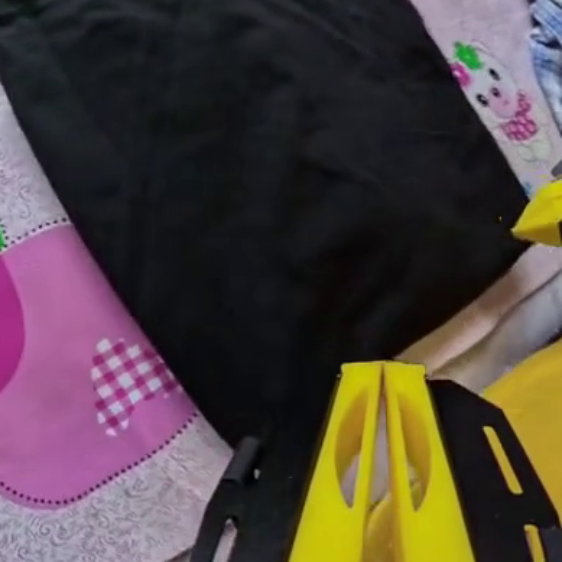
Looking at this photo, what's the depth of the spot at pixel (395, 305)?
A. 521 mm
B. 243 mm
B. 243 mm
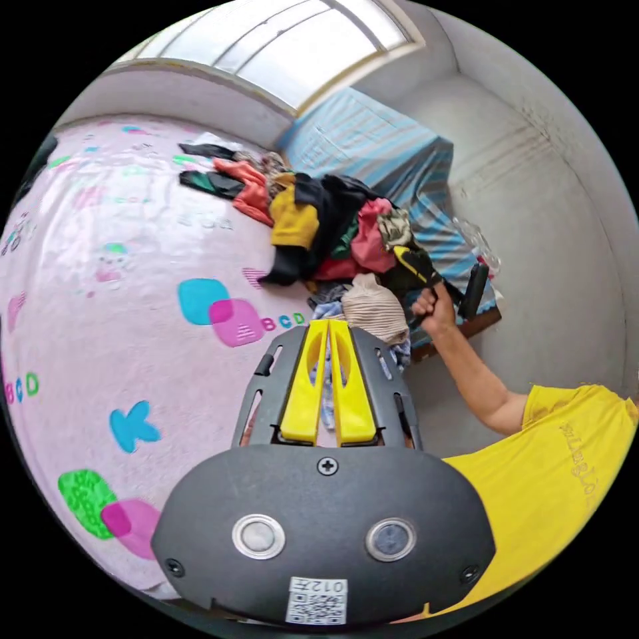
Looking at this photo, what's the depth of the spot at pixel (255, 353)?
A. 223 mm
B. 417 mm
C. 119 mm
B. 417 mm
